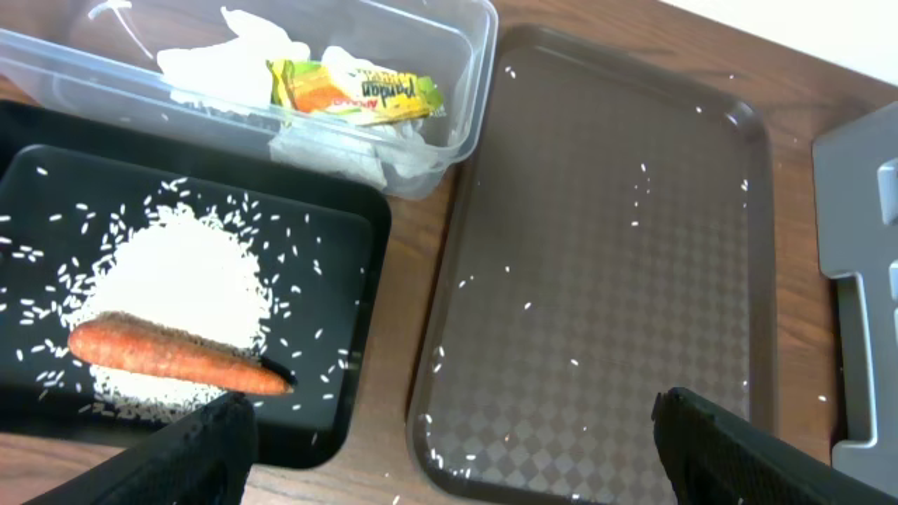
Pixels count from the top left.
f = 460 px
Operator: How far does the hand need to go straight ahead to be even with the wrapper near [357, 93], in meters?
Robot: 0.277 meters
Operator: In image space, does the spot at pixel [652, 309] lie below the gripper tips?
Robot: no
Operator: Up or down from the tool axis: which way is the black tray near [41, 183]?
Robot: down
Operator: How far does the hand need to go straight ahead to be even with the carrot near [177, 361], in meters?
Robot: 0.152 meters
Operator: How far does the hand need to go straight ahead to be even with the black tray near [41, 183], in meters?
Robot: 0.227 meters
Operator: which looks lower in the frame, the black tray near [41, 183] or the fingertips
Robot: the fingertips
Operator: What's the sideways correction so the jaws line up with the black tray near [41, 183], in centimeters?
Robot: left by 28.2 centimeters
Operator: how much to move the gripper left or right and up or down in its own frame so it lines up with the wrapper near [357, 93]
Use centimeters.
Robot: left by 7.0 centimeters and up by 3.1 centimeters
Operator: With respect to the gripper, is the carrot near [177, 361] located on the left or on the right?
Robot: left
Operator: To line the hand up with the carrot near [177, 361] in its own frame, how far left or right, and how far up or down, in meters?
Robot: left by 0.171 meters and down by 0.112 meters
